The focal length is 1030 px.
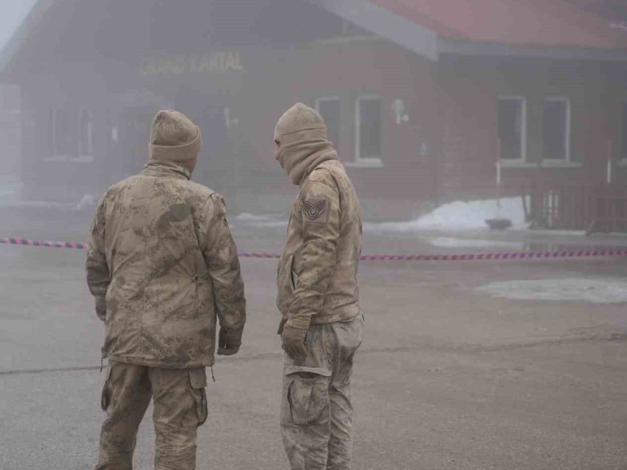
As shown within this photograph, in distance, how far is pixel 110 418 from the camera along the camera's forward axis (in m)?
4.39

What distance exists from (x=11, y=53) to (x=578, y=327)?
2683 centimetres

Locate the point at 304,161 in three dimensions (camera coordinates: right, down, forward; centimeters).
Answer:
(-4, -33, 466)

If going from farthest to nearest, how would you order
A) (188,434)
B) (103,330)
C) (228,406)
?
(103,330)
(228,406)
(188,434)

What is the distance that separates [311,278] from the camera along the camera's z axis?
14.4 feet

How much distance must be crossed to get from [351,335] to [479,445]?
1530 millimetres

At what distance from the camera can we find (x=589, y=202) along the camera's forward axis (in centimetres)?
1985

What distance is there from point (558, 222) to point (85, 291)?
37.7 feet

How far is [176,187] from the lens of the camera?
442 cm

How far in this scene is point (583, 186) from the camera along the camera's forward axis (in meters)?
19.9

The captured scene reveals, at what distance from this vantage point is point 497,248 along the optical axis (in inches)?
660

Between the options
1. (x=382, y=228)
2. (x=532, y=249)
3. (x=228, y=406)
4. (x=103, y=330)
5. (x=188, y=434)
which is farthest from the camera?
(x=382, y=228)

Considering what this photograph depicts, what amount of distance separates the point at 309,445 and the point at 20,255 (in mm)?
12266

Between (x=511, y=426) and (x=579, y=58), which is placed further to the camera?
(x=579, y=58)

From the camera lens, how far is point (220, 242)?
440 cm

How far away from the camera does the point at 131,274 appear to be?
4.40 metres

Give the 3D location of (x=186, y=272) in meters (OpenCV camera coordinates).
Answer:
(-0.54, 0.16, 4.42)

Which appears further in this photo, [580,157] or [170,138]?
[580,157]

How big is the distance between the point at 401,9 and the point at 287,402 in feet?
59.0

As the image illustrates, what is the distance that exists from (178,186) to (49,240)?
555 inches

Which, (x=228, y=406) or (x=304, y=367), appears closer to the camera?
(x=304, y=367)

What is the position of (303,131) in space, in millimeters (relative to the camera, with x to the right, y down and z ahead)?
(-46, -466, 4648)

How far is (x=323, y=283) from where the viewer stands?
440 cm
